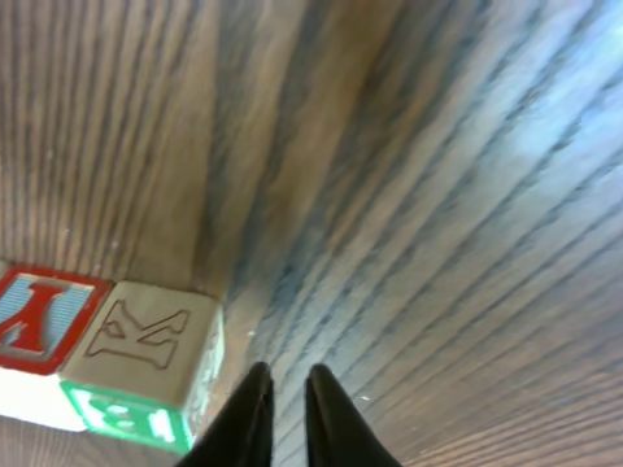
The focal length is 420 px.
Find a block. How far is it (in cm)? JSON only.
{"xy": [139, 371], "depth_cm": 10.2}
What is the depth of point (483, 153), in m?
0.072
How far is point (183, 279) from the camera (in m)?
0.111
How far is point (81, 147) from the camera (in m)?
0.087
